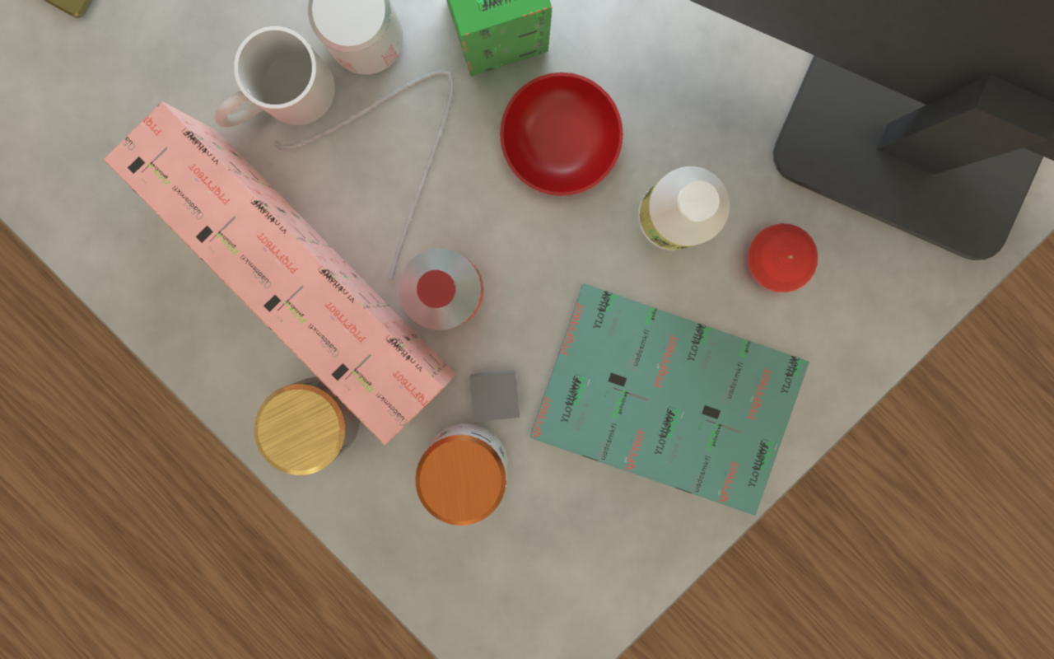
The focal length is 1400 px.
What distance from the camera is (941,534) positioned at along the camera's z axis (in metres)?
2.019

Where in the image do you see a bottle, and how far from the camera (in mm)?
(440, 289), 1087 mm

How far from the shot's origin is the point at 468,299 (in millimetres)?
1121

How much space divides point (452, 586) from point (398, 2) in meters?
0.520

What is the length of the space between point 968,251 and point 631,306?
300 mm

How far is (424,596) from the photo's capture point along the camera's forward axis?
4.074ft

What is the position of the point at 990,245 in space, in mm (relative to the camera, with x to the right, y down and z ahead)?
(406, -73, 1225)

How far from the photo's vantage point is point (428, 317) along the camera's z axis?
3.673 feet

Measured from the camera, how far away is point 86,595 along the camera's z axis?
202.1cm

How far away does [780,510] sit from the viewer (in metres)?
2.018

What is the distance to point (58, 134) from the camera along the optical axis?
1.232 m

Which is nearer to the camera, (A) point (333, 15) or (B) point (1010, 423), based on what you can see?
(A) point (333, 15)

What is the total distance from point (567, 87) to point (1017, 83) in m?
0.401

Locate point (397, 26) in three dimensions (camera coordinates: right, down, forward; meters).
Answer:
(-0.109, -0.254, 1.169)

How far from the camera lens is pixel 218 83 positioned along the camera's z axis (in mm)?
1231

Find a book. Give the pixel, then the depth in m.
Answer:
[669, 399], 1.222 m

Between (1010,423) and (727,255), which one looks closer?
(727,255)

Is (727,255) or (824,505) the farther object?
(824,505)

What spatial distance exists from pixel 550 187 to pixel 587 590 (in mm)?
358
